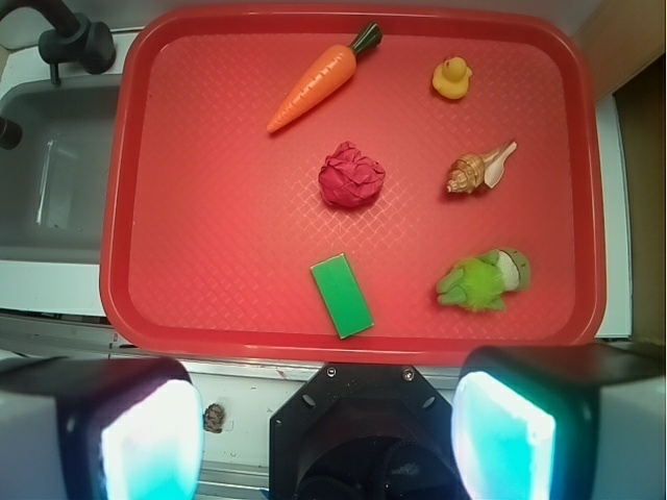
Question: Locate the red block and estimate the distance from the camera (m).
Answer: not visible

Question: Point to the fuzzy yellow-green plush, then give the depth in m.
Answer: (482, 280), 0.261 m

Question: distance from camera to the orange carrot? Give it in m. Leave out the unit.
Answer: 0.301

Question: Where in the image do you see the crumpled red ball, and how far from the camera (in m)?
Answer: (351, 175), 0.283 m

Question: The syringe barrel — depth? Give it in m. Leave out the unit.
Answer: syringe barrel not found

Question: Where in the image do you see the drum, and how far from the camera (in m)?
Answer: not in this picture

